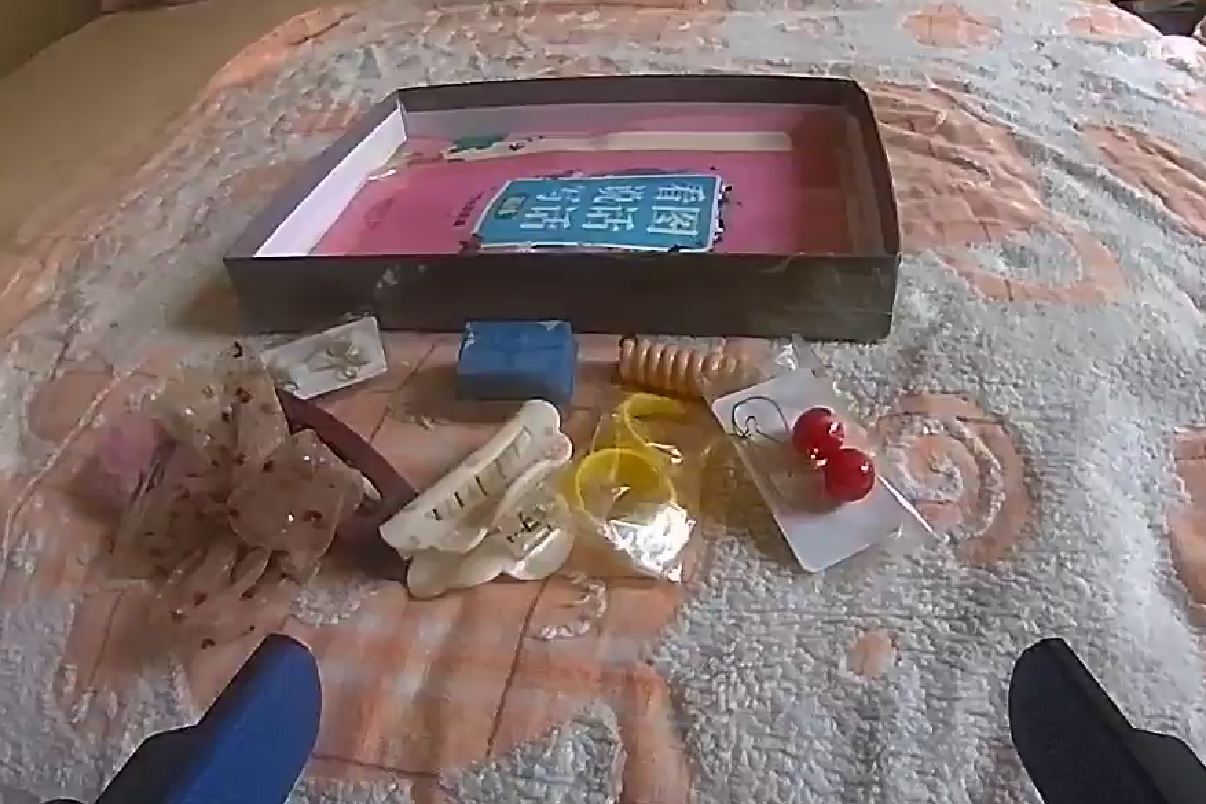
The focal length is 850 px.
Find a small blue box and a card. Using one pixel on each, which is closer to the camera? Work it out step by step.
Small blue box: at (509, 362), depth: about 30.1 cm
Card: at (631, 213), depth: about 42.1 cm
Compare the depths: 30.1 < 42.1
Closer to the camera: small blue box
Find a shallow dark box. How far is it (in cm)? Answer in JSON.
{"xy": [288, 294], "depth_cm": 35.4}
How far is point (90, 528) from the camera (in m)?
0.28
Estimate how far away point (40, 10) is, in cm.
203.0
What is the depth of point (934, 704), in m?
0.22
